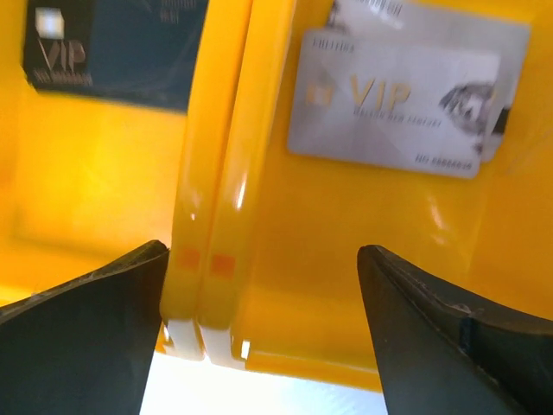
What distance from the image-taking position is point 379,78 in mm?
161

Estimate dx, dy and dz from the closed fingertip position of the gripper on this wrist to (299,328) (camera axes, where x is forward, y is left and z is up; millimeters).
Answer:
(0, -14, -31)

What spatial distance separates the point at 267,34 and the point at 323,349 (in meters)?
0.108

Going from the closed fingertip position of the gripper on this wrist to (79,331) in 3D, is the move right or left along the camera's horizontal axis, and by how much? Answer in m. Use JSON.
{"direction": "left", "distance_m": 0.037}

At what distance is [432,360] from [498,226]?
3.84 inches

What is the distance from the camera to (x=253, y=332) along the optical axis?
0.455 feet

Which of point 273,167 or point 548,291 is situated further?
point 273,167

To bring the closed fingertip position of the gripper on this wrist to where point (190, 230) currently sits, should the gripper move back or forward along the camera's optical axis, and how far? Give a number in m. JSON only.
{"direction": "back", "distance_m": 0.053}

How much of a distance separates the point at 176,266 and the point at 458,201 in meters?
0.132

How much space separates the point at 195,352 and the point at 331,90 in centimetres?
11.9

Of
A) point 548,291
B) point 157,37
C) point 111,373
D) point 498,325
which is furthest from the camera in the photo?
point 157,37

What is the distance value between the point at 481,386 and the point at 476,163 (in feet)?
0.400

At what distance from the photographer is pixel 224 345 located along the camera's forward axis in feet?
0.379

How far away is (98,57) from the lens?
0.158 m

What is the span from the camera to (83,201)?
0.571ft

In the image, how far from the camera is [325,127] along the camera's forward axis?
0.164 metres

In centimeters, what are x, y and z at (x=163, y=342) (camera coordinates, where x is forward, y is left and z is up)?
(13.5, 4.1, -4.9)

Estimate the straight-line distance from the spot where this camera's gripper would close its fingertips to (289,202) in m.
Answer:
0.033

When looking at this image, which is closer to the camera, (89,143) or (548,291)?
(548,291)

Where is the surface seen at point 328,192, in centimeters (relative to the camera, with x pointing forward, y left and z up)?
(17.2, -2.4, 0.7)

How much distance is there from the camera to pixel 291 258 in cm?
17.5

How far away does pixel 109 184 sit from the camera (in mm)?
173

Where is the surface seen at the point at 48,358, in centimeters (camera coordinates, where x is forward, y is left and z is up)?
(6.7, 4.2, -2.7)

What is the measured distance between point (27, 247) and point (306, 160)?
0.138 m

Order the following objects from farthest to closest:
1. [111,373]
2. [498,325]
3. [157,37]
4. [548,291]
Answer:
[157,37], [548,291], [111,373], [498,325]

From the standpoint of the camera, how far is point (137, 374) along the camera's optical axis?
0.366ft

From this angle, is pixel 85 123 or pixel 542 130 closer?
pixel 542 130
